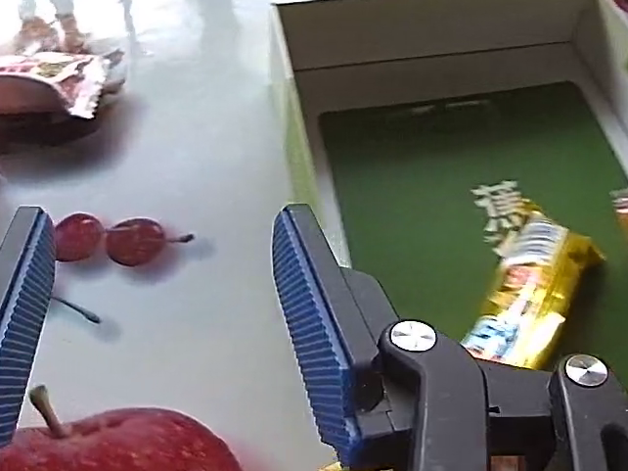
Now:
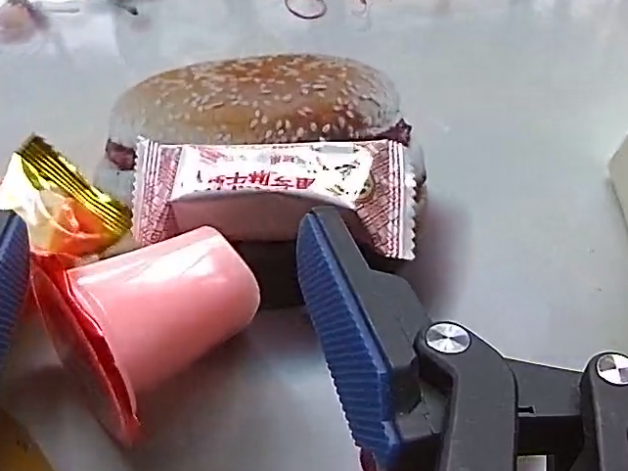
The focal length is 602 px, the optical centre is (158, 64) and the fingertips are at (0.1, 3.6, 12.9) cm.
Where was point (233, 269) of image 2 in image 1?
out of view
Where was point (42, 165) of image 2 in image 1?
out of view
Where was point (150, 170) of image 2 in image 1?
out of view
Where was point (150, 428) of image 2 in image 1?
out of view
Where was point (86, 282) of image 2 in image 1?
out of view
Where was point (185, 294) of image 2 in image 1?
out of view
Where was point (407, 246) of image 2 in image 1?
[87, 110]
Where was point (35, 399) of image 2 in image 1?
out of view
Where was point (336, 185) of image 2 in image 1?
[45, 72]
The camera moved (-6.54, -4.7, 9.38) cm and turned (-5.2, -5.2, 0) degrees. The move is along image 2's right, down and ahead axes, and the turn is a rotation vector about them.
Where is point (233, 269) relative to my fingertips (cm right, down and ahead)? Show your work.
In image 1: out of view, so can't triangulate
Depth ≈ 12.5 cm
Right of the camera ≈ 1.6 cm
Down from the camera ≈ 4.5 cm
From the fingertips = (right, down, depth) − fingertips = (1.6, 4.5, 12.5) − (0.1, 3.6, 12.9) = (1.5, 0.9, -0.4) cm
Between the fingers? yes
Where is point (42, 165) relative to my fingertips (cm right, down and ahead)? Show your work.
In image 1: out of view, so can't triangulate
Depth ≈ 16.0 cm
Right of the camera = (x − centre x) × depth ÷ focal length = (42 − 158) × 16.0 ÷ 602 = -3.1 cm
Down from the camera = (y − centre y) × depth ÷ focal length = (165 − 64) × 16.0 ÷ 602 = 2.7 cm
From the fingertips = (right, down, depth) − fingertips = (-3.1, 2.7, 16.0) − (0.1, 3.6, 12.9) = (-3.2, -0.9, 3.1) cm
Between the fingers? no
